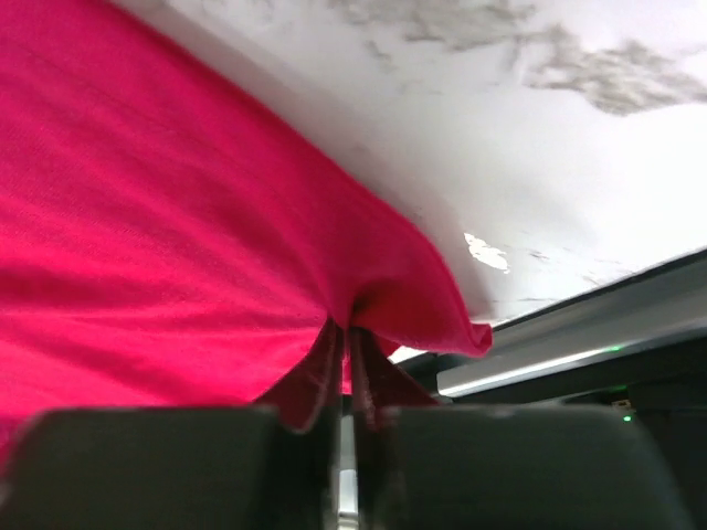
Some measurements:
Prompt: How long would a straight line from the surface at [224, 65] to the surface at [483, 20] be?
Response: The direct distance between the surface at [224, 65] and the surface at [483, 20] works out to 1.6 inches.

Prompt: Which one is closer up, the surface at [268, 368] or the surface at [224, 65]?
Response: In the depth comparison of the surface at [268, 368] and the surface at [224, 65], the closer one is the surface at [224, 65].

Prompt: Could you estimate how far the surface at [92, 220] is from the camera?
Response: The estimated depth of the surface at [92, 220] from the camera is 4.1 inches.

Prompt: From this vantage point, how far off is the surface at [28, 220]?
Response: In this image, the depth of the surface at [28, 220] is roughly 4.1 inches.

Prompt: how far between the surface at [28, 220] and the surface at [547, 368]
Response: The surface at [28, 220] and the surface at [547, 368] are 6.7 inches apart.

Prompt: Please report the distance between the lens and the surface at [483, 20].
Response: The distance from the camera to the surface at [483, 20] is 2.4 inches.

